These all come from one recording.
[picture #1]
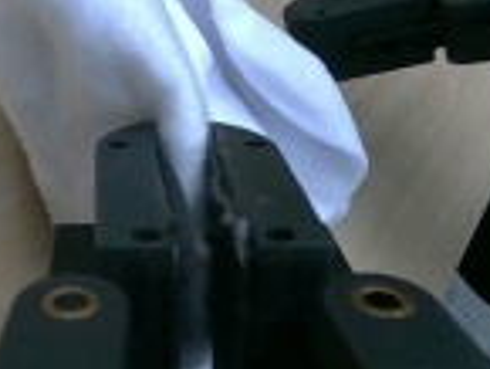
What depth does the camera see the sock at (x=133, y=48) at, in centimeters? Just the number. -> 10.4
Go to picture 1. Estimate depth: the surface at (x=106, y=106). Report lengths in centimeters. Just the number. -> 11.0
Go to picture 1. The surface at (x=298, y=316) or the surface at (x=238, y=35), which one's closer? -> surface at (x=298, y=316)
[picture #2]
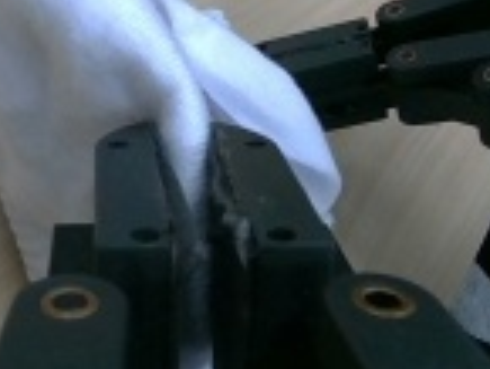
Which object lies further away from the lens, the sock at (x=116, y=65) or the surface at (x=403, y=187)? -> surface at (x=403, y=187)
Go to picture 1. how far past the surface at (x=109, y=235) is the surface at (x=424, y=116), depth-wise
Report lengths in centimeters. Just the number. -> 24.6
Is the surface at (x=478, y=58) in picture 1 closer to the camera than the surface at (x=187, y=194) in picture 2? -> no
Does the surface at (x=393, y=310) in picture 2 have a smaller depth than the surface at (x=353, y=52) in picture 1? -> yes
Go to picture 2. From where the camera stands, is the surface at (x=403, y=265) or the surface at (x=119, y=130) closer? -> surface at (x=119, y=130)
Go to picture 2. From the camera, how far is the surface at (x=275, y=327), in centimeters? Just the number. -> 8.0
